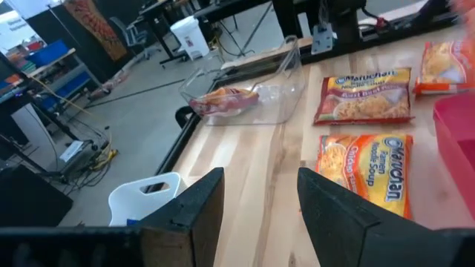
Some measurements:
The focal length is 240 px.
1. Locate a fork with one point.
I don't see a fork.
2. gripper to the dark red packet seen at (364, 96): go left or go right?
right
